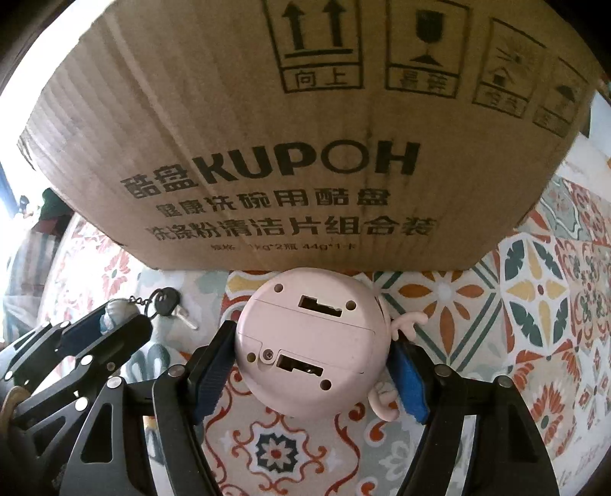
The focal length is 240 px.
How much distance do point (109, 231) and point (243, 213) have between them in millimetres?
97

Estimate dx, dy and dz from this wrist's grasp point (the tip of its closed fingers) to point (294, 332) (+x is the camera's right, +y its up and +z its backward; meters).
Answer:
(-0.007, 0.008, 0.035)

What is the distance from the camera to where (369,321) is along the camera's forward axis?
91 millimetres

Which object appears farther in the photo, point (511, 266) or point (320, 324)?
point (511, 266)

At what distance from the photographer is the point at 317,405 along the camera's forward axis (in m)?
0.081

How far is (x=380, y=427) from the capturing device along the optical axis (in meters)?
0.098

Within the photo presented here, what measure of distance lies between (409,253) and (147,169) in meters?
0.117

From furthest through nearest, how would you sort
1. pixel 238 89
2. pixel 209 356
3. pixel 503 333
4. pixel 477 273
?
1. pixel 477 273
2. pixel 503 333
3. pixel 209 356
4. pixel 238 89

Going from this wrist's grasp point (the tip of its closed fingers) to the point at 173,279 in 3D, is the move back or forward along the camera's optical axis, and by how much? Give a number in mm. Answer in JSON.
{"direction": "forward", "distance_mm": 28}

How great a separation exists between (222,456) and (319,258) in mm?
132

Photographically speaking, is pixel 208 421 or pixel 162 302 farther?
pixel 162 302

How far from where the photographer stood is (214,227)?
3.82 inches

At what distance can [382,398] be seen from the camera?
0.083 m

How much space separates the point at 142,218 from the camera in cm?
9.1

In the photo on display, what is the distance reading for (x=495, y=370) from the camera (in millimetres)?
97

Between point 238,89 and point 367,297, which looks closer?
point 238,89

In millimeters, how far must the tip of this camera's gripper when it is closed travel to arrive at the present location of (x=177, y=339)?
91

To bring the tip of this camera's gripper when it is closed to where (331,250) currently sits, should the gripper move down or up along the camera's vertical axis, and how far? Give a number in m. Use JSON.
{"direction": "up", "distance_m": 0.042}

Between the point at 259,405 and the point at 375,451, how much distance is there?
69 millimetres

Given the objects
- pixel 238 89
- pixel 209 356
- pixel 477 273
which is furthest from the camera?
pixel 477 273

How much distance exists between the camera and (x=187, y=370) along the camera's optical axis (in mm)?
73

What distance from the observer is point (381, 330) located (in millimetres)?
90

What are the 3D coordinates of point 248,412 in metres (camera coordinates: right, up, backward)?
(-0.034, -0.084, -0.110)

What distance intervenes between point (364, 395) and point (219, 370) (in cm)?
6.1

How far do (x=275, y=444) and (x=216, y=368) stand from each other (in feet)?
0.208

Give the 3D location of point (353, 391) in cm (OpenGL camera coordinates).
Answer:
(1.7, -5.1, -8.1)

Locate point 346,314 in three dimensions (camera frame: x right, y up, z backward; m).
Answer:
(0.015, -0.021, -0.094)
